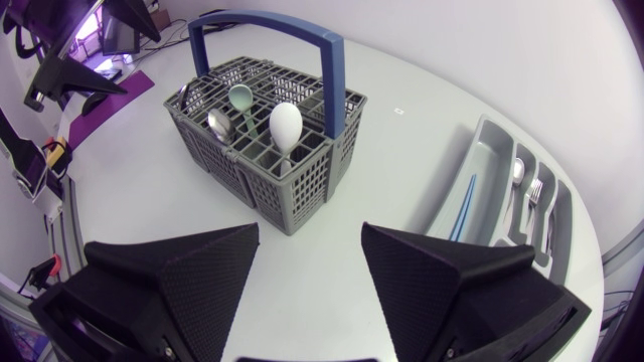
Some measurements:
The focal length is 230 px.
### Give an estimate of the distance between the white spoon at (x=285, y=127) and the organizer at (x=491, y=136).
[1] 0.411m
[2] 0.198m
1

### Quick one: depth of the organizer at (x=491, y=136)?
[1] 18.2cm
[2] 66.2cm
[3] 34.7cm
3

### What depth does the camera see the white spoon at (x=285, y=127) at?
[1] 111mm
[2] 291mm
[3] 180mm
3

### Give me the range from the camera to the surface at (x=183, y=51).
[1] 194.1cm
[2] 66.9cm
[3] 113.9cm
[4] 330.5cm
2

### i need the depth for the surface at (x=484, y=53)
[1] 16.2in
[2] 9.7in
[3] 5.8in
1

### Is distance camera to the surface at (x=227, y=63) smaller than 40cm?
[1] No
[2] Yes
2

